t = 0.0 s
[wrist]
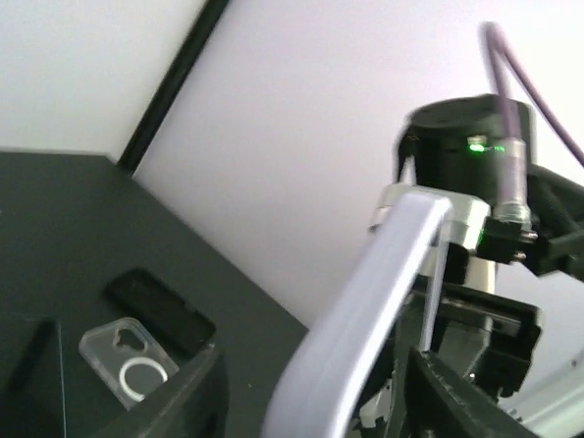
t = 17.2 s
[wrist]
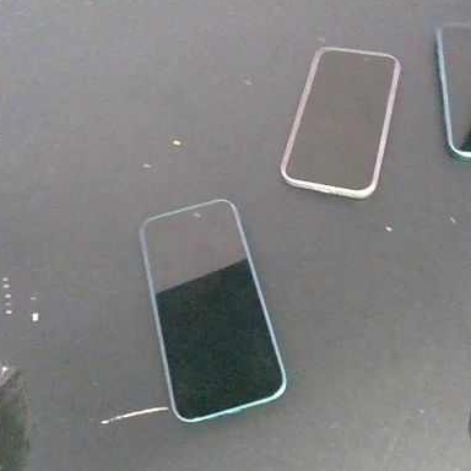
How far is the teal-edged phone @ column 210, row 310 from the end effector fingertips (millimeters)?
230
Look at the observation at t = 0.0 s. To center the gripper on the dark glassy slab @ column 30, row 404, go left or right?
left
